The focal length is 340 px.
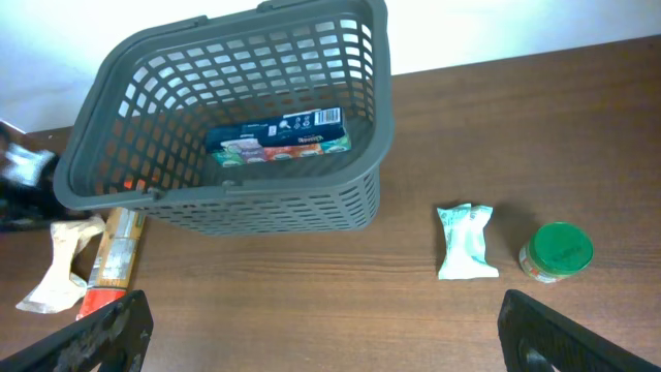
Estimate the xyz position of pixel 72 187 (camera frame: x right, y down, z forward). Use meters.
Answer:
(-0.329, 0.003, 0.429)

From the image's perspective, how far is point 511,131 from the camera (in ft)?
1.972

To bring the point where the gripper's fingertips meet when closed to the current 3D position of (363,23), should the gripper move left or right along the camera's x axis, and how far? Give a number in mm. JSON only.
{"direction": "right", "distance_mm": 49}

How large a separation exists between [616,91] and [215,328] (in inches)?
32.17

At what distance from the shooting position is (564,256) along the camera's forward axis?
422mm

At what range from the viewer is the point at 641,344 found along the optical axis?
430 millimetres

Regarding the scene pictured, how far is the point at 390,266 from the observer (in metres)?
0.552

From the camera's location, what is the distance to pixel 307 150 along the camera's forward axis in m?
0.630

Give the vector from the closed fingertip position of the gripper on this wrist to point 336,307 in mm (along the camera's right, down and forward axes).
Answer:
(14, 164, 450)

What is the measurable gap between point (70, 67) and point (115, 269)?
45.7 cm

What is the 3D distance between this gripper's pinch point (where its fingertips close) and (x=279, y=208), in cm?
34.6

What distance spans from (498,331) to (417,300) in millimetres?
464

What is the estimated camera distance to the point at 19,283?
736mm

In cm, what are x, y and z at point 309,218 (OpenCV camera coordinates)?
(-2.6, 4.7, 47.6)

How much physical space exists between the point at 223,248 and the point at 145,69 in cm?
34.3

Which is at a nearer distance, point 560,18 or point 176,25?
point 176,25

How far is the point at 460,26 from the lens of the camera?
0.608 metres

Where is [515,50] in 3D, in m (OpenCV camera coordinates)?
(0.370, -0.265, 0.652)

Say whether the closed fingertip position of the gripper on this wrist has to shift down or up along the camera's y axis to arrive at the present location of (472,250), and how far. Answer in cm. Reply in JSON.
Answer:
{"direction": "down", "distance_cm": 6.4}

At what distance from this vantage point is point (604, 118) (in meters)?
0.570

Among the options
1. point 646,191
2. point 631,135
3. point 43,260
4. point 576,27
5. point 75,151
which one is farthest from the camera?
point 43,260

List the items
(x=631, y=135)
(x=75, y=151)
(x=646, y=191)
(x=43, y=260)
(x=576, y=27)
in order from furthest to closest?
(x=43, y=260) > (x=576, y=27) > (x=631, y=135) > (x=646, y=191) > (x=75, y=151)

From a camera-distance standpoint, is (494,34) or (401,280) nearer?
(401,280)

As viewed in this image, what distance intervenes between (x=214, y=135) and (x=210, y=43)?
0.170m

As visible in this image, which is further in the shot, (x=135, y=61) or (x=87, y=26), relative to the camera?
(x=87, y=26)

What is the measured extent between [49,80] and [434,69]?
2.874 ft

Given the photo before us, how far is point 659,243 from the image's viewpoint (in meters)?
0.473
